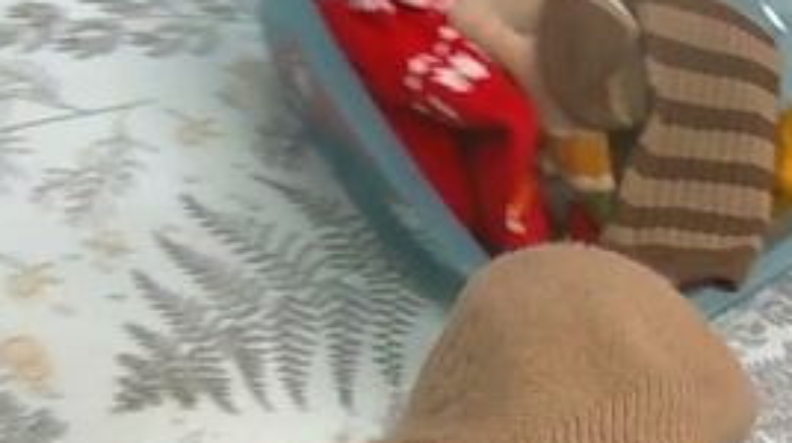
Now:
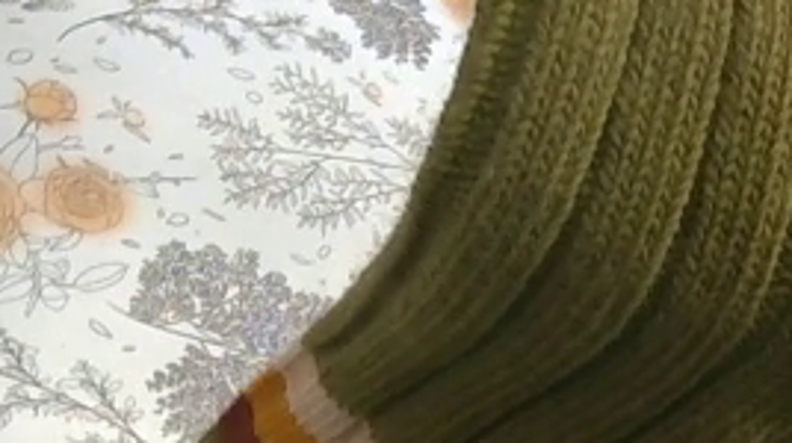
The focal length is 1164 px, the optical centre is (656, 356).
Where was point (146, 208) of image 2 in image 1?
out of view
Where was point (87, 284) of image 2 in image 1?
out of view
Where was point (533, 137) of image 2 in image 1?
moved
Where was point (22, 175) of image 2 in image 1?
out of view
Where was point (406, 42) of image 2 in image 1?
out of view
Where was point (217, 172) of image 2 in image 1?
out of view
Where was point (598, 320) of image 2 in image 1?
moved
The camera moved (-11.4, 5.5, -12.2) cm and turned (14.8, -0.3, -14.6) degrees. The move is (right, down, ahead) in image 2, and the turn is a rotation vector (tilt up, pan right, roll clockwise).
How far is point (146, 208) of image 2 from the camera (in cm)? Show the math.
In image 1: out of view, so can't triangulate
Depth by eye ≈ 42.6 cm
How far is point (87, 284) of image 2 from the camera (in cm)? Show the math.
In image 1: out of view, so can't triangulate
Depth by eye ≈ 39.9 cm
